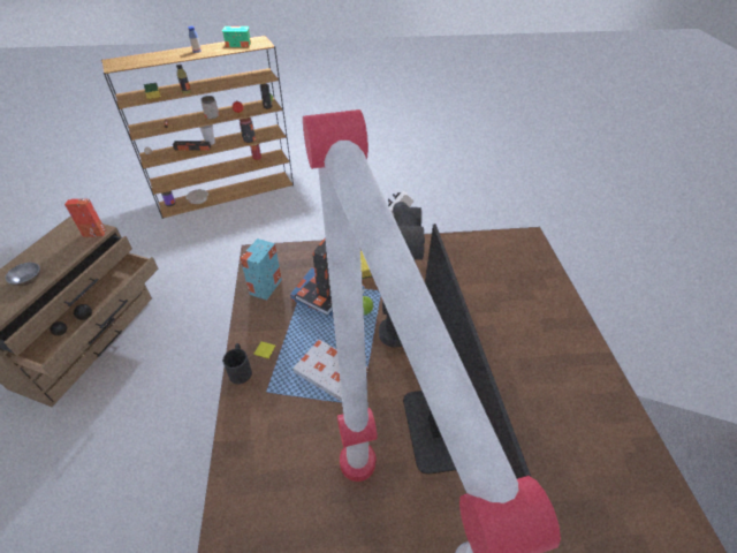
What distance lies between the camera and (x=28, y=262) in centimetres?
181.4

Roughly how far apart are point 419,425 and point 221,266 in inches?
65.45

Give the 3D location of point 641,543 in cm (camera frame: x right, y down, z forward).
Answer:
(59.8, 58.3, 98.9)

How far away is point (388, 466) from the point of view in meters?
1.102

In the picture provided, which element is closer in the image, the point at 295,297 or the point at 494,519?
the point at 494,519

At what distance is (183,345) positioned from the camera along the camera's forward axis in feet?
6.903

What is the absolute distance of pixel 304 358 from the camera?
1.289 metres

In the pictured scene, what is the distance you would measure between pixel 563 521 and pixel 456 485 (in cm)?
24.3

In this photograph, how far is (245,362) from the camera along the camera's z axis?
1.219 metres

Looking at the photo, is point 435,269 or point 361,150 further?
point 435,269

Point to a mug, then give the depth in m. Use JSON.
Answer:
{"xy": [235, 360], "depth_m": 1.276}

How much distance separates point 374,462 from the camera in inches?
42.34

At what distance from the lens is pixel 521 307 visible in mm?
1461

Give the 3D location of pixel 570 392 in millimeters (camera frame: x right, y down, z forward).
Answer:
(557, 319, 1246)

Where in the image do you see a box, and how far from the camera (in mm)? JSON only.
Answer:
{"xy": [261, 269], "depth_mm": 1386}

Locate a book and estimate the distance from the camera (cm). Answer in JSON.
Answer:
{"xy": [321, 369], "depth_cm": 126.6}

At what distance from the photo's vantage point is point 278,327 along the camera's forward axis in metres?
1.396

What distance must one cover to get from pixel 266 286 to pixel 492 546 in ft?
3.760

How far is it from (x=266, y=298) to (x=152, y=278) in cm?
124.3

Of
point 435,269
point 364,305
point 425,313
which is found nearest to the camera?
point 425,313
